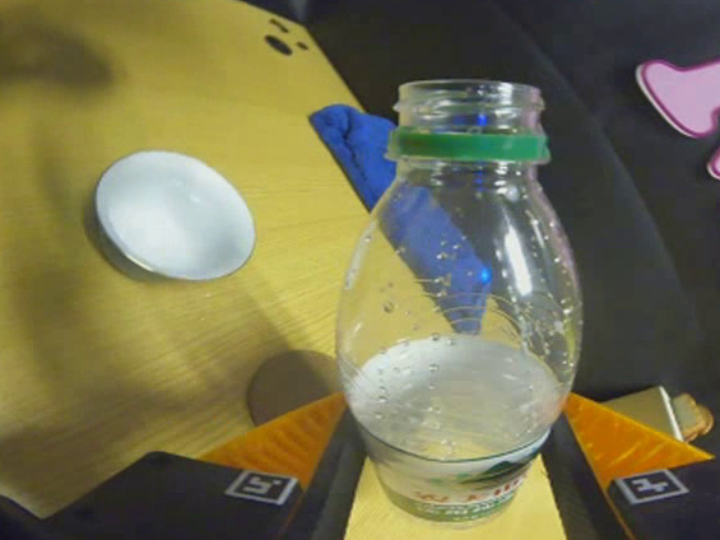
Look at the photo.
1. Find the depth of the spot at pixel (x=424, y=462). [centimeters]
9.7 cm
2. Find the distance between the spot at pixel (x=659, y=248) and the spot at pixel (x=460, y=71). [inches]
13.8 in
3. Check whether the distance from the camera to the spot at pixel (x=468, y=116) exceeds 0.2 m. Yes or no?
no
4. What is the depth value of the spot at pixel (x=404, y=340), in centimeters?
8.9 cm
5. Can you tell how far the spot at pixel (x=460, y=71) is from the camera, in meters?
0.410 m
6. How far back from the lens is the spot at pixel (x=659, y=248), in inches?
13.7 in
